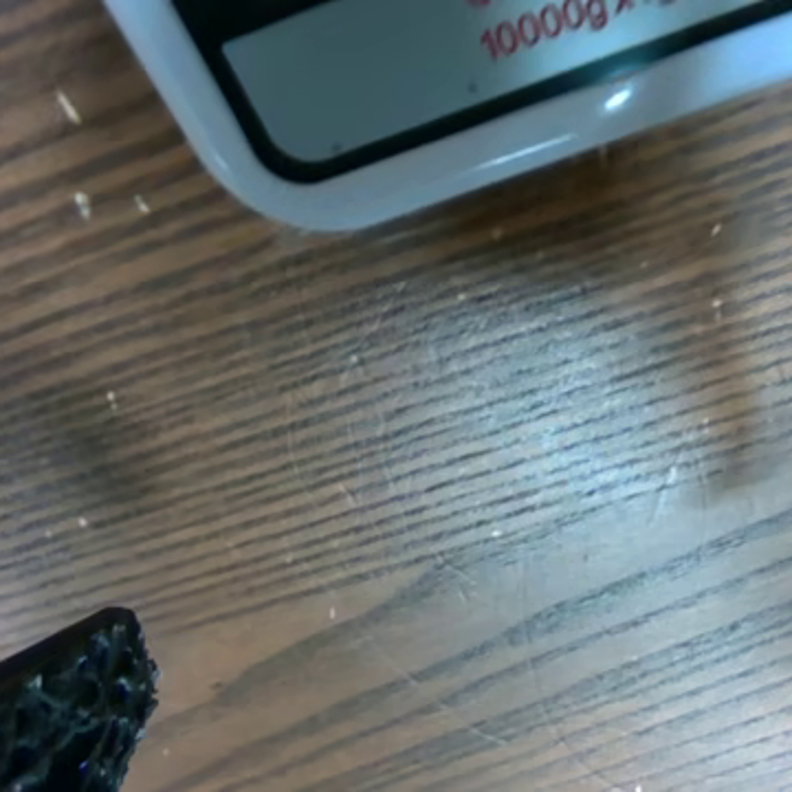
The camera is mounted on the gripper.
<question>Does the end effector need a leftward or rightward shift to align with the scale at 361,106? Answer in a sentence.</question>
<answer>With respect to the fingers, the scale at 361,106 is located on the left.</answer>
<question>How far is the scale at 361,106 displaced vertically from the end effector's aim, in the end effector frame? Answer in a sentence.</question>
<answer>In the gripper's frame, the scale at 361,106 sits relative to its pointing line, up or down, at 6.7 centimeters up.</answer>
